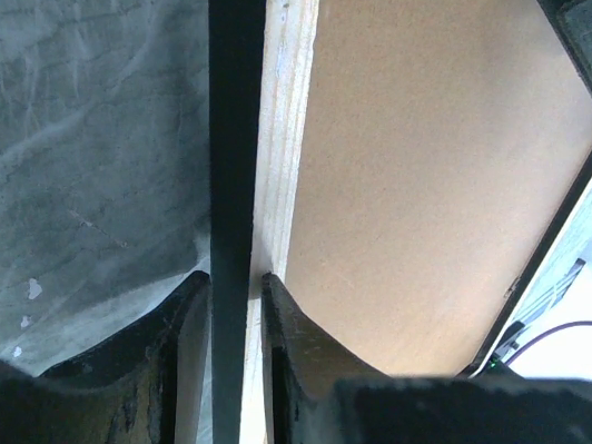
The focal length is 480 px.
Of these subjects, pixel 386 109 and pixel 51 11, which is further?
pixel 386 109

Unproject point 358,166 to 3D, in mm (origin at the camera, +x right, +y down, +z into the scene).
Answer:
(21, -19, 167)

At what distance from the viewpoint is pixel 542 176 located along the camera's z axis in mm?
315

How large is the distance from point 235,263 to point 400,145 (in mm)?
75

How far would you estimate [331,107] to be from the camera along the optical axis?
0.140m

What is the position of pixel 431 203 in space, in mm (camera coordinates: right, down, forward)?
(60, -9, 222)

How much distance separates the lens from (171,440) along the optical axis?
0.271 feet

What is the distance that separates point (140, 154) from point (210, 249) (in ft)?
0.147

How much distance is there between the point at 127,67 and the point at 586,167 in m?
0.367

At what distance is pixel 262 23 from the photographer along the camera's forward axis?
10.3 centimetres

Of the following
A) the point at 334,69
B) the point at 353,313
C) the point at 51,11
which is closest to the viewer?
the point at 51,11

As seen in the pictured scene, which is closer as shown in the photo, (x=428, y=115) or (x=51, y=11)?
(x=51, y=11)

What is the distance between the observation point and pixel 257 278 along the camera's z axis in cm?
14.9

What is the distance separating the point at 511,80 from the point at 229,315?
0.152 meters

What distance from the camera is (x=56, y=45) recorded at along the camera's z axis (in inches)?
3.53

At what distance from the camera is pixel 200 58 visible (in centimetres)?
11.4

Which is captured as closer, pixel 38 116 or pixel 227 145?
pixel 38 116

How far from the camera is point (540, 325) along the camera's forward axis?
0.815 metres

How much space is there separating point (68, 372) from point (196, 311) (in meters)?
0.045

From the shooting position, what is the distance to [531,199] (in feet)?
1.076

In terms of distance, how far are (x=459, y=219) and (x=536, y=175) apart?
0.083m

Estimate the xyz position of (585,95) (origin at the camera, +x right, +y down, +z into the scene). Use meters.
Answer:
(0.162, -0.071, 0.283)

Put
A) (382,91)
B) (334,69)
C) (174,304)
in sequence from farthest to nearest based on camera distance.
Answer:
1. (382,91)
2. (334,69)
3. (174,304)
